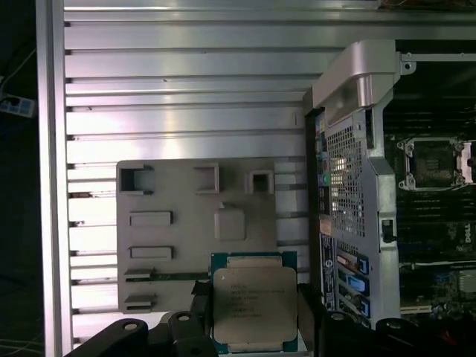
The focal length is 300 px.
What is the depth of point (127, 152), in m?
0.41
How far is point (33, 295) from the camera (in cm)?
118.6
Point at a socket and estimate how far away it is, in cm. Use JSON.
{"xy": [25, 109], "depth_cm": 117.3}
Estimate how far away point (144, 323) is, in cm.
10.1
